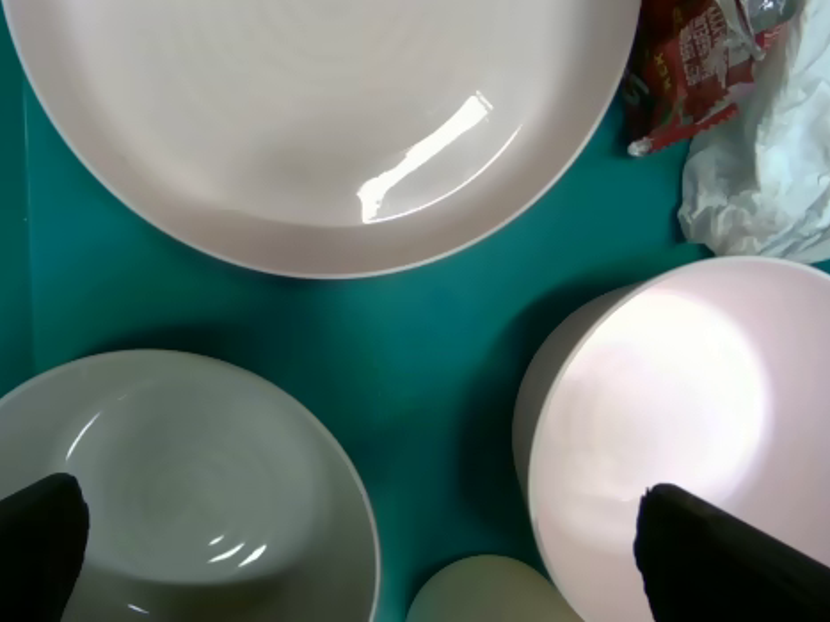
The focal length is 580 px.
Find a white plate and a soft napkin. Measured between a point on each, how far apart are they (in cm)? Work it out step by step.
White plate: at (329, 125), depth ≈ 18.7 cm
Soft napkin: at (786, 171), depth ≈ 17.4 cm
Difference across the image ≈ 14.1 cm
Depth difference = 18.7 - 17.4 = 1.3 cm
Distance = sqrt(difference across the image^2 + depth difference^2) = sqrt(14.1^2 + 1.3^2) = 14.2 cm
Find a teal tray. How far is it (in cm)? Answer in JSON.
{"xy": [400, 349], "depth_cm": 19.7}
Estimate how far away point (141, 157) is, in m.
0.179
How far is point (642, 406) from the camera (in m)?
0.204
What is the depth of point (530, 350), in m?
0.200
